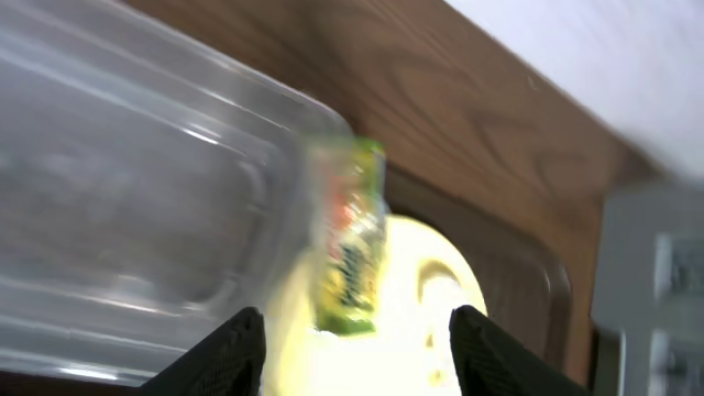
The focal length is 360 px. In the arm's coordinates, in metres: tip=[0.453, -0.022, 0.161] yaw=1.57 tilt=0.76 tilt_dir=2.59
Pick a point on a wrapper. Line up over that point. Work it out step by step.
Wrapper: pixel (351, 238)
Going straight down, the gripper lands at: (245, 285)
Gap right in the image: about 0.063 m
Gap up in the image: about 0.033 m
Image right, in the arm's axes = (cos(yaw), sin(yaw)) = (cos(1.57), sin(1.57)) = (0.001, 1.000)
Image up, in the arm's axes = (-sin(yaw), cos(yaw)) = (-1.000, 0.001)
Move = gap right * image right + gap up * image up = 0.063 * (0.001, 1.000) + 0.033 * (-1.000, 0.001) = (-0.033, 0.063) m
Target = tip + move = (0.453, -0.022) + (-0.033, 0.063) = (0.420, 0.041) m
Distance to move = sqrt((-0.033)^2 + 0.063^2) = 0.071 m
Lined up before moving (within 0.02 m)? 0.071 >= 0.02, so no
